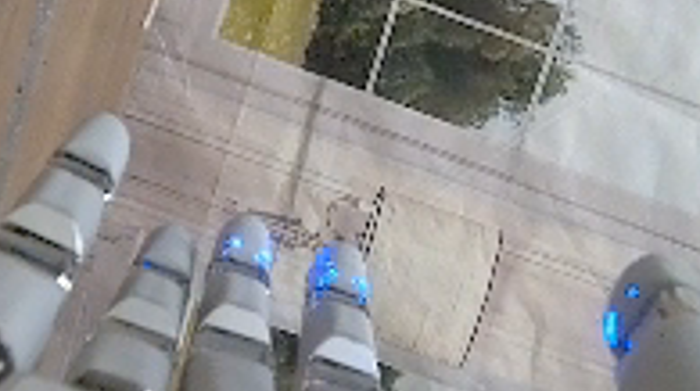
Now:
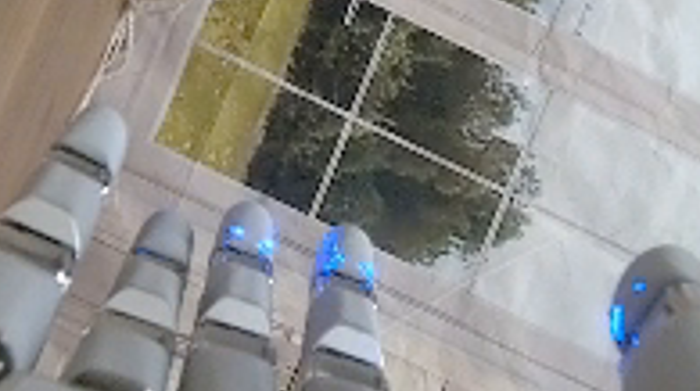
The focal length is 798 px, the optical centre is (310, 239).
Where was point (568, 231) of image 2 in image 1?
[612, 83]
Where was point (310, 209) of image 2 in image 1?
[366, 86]
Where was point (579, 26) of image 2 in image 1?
out of view
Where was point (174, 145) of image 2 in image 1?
[236, 38]
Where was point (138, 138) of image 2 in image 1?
[202, 35]
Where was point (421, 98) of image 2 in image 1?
out of view
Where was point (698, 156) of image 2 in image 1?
out of view
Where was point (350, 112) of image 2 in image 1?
out of view
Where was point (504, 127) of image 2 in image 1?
out of view
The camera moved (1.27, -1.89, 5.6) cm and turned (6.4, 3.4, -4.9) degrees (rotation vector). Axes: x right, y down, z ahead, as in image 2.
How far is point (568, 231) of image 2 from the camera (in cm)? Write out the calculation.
In image 1: (612, 83)
Lens distortion: small, but non-square pixels can throw off triangulation
Depth by eye ≈ 60.6 cm
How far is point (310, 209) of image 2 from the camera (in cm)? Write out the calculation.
In image 1: (366, 86)
Lens distortion: small, but non-square pixels can throw off triangulation
Depth by eye ≈ 59.4 cm
